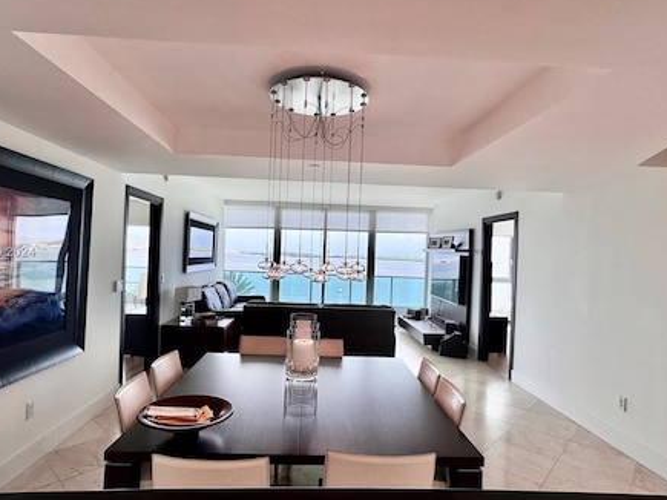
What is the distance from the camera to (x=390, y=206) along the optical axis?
882 cm

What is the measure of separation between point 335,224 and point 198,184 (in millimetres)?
3254

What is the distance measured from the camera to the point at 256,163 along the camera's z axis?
3424 millimetres

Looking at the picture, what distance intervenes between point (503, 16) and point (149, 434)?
206cm

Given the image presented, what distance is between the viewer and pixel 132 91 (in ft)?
7.98

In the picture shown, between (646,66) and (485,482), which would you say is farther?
(485,482)

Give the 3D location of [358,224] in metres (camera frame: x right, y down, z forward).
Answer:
(0.54, -0.55, 8.89)

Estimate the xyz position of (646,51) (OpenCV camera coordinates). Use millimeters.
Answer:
(1141, -724, 1497)

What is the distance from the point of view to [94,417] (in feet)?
11.6

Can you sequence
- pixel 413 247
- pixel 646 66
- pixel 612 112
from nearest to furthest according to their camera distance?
pixel 646 66 → pixel 612 112 → pixel 413 247

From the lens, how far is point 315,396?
7.25 feet

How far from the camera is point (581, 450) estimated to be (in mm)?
3320

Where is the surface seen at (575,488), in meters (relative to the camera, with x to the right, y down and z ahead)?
(1.65, 1.63, 2.77)

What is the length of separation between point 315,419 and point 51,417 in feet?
7.54

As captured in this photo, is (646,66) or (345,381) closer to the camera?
(646,66)

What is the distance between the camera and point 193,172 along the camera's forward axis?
12.5 ft

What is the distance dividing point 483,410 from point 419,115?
295 cm

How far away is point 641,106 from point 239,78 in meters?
2.08

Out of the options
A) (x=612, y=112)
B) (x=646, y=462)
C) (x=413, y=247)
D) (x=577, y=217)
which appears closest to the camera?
(x=612, y=112)

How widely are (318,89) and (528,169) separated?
1.83m

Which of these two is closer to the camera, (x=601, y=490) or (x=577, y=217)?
(x=601, y=490)

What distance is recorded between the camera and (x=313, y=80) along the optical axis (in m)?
2.21

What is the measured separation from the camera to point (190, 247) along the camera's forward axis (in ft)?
20.2
